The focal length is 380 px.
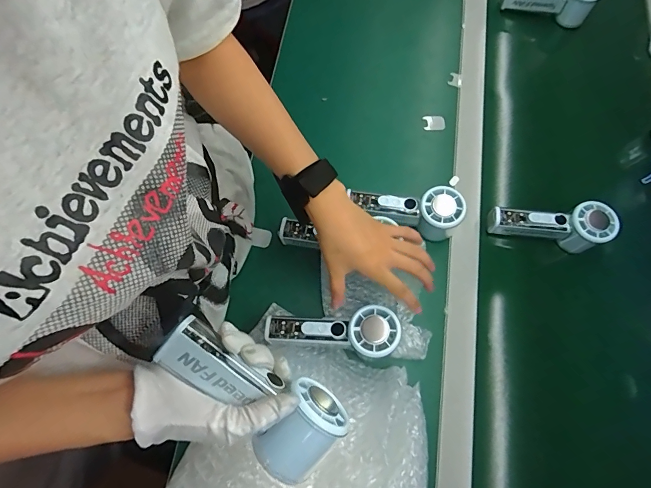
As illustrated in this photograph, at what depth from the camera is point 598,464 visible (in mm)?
549

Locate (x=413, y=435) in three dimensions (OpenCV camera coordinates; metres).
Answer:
(0.088, 0.189, 0.373)

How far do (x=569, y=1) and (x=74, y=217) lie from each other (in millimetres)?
805

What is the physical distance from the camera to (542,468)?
610 millimetres

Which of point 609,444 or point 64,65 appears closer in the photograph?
point 64,65

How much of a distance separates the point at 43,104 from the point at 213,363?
19.7 centimetres

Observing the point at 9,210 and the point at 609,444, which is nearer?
the point at 9,210

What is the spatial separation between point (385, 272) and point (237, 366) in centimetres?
18.0

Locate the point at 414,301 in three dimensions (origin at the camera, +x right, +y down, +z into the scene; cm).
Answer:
(9.7, 6.2, 41.0)

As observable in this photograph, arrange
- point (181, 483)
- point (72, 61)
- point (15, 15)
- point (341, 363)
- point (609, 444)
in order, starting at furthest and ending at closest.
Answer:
point (609, 444)
point (341, 363)
point (181, 483)
point (72, 61)
point (15, 15)

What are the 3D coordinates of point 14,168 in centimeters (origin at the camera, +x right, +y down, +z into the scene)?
(-13.2, -3.2, 16.8)

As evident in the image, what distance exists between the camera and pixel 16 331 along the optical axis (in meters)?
0.175

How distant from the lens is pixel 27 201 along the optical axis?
0.565 feet

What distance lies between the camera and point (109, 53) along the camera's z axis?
7.39 inches

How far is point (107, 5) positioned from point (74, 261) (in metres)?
0.122

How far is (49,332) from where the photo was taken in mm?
187

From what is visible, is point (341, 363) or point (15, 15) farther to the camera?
point (341, 363)

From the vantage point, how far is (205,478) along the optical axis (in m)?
0.363

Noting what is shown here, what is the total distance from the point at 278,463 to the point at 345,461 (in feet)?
0.328

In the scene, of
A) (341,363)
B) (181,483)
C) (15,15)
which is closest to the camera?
(15,15)

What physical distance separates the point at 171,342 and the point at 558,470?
63.8 cm

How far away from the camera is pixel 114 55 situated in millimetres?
189

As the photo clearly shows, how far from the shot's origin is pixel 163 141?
8.34 inches
